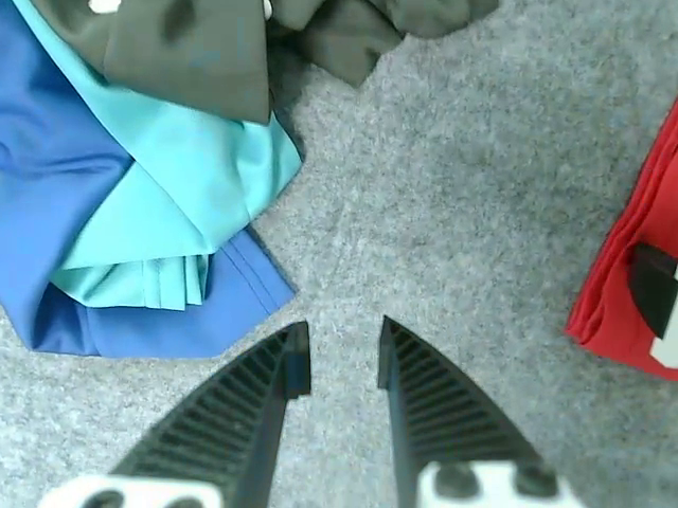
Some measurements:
Camera distance of the turquoise shirt at x=179, y=201? I need it in mm. Roughly is fine.
around 204 millimeters

depth from camera for the spot at x=233, y=379
I need it in mm. Roughly is fine.
around 106 millimeters

Which sits closer to the camera, the spot at x=255, y=61 or the spot at x=146, y=296, in this frame?
the spot at x=255, y=61

closest to cam between the spot at x=197, y=295 and the blue shirt at x=52, y=191?
the blue shirt at x=52, y=191

What's the distance to the spot at x=335, y=184 from the camera position? I need it in mm. Roughly is fine.
around 231 millimeters

How far away does the spot at x=137, y=298 sit from the point where this was shot? I need it in mm. Roughly is fine.
around 223 millimeters

